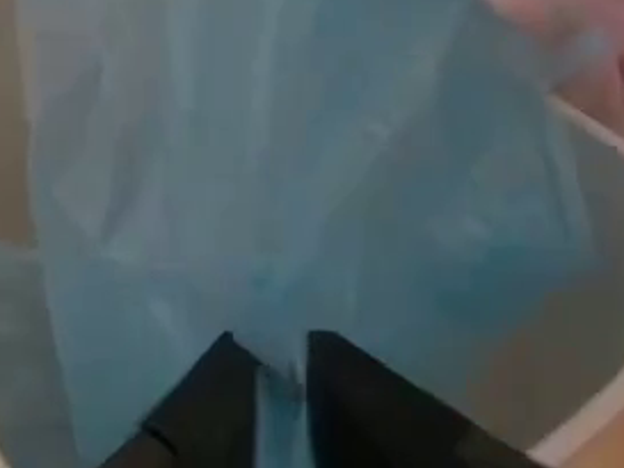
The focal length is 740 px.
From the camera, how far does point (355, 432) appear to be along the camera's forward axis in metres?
0.081

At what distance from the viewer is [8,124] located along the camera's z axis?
10.02 inches

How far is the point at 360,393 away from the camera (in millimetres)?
85

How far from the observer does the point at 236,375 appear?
0.088 m

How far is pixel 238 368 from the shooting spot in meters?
0.090

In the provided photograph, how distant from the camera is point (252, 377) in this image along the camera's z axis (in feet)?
0.290

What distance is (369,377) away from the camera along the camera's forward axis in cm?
8.9

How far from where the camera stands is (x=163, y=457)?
66 mm
